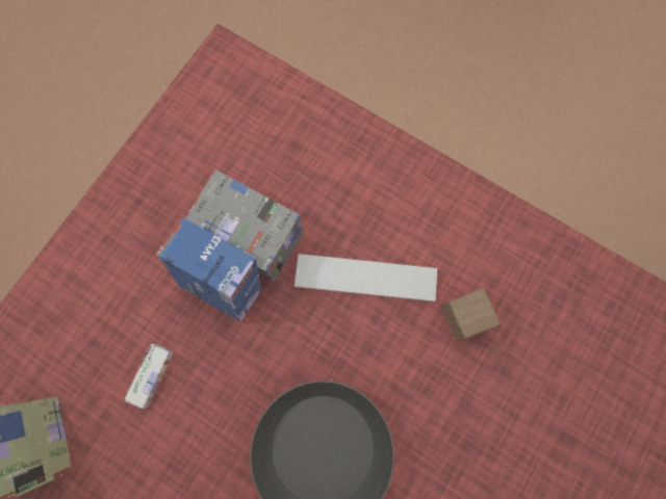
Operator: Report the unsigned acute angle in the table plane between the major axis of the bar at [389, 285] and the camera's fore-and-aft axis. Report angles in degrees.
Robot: 83 degrees
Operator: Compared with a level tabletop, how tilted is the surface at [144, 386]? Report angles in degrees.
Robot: 0 degrees
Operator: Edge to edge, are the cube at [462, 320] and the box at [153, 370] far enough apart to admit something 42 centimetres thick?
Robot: no
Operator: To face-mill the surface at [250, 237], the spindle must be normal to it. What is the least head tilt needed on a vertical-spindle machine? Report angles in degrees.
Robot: 0 degrees
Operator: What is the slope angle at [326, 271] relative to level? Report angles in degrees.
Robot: 0 degrees
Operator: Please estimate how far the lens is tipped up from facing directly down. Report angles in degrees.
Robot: 12 degrees
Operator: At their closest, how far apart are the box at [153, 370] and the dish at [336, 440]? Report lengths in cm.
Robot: 11 centimetres
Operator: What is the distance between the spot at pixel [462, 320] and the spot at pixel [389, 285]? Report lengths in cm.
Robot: 8 centimetres
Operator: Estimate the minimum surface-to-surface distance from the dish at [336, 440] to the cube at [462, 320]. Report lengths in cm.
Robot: 10 centimetres
